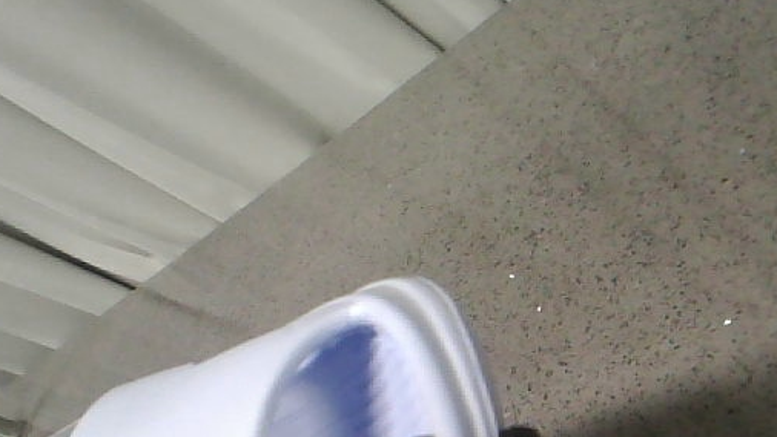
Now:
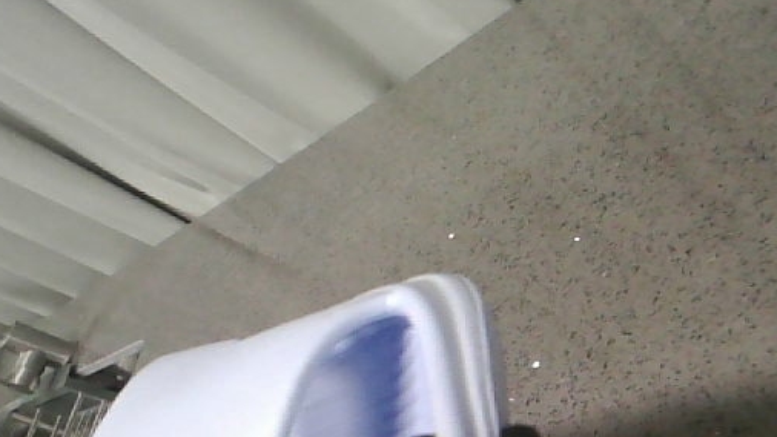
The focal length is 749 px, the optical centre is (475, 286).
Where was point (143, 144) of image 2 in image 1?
[81, 214]
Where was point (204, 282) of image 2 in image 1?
[152, 348]
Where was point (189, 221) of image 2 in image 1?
[134, 287]
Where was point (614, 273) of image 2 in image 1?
[548, 306]
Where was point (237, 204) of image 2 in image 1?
[181, 267]
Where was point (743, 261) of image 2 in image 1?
[664, 285]
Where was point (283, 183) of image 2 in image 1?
[226, 242]
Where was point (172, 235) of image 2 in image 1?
[118, 303]
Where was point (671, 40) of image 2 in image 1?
[585, 81]
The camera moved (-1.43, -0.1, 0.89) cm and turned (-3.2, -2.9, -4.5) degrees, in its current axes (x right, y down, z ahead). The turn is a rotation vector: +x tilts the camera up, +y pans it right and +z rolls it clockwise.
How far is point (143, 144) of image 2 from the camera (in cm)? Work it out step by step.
Match in image 1: (81, 214)
Lens distortion: small
Corrected for the turn = (81, 214) rotated by (3.2, 2.9, 4.5) degrees = (134, 145)
Disparity in x = 134 - 143 = -9 px, too small to triangulate
Estimated depth ≈ 86.3 cm
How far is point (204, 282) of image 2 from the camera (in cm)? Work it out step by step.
Match in image 1: (152, 348)
Lens distortion: small
Corrected for the turn = (152, 348) rotated by (3.2, 2.9, 4.5) degrees = (195, 282)
Disparity in x = 195 - 204 = -9 px, too small to triangulate
Estimated depth ≈ 88.9 cm
